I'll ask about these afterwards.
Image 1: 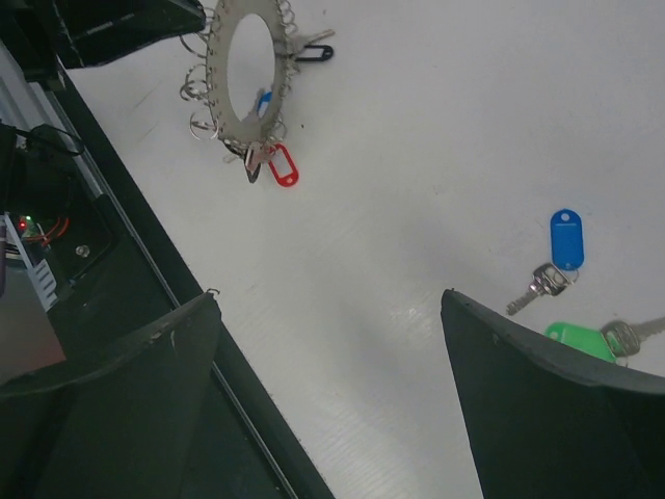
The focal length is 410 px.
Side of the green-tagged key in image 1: right.
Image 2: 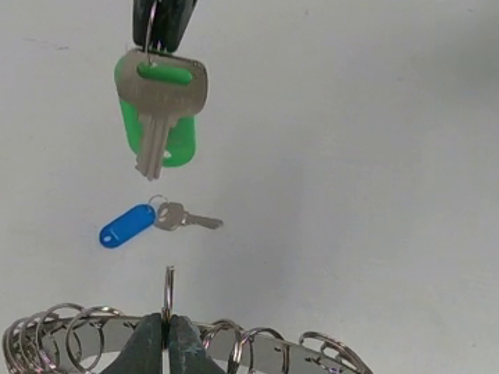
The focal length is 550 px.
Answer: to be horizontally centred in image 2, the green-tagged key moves right.
